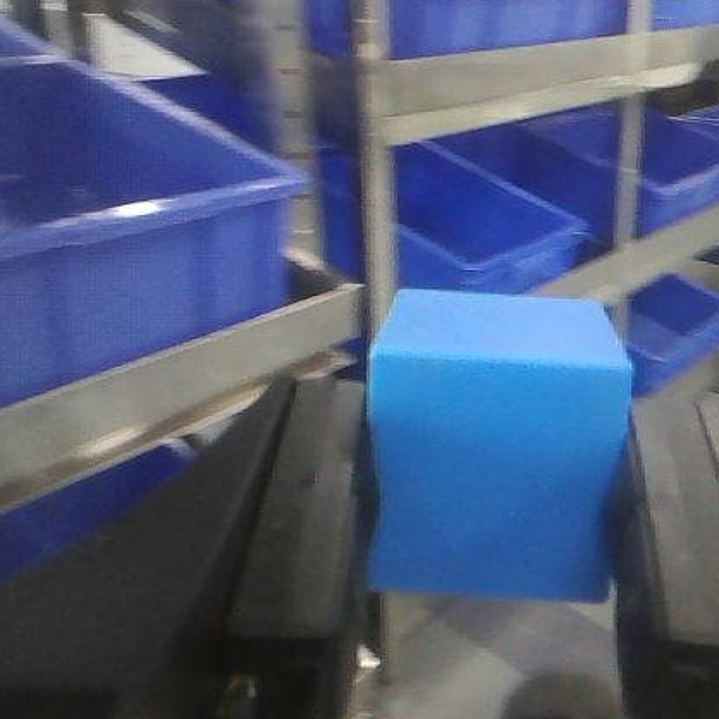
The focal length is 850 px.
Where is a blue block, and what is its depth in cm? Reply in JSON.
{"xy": [499, 405], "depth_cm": 10.4}
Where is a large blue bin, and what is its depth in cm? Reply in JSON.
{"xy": [116, 227], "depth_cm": 68.7}
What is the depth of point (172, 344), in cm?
77.9
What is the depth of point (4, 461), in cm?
67.6
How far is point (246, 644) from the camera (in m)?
0.07
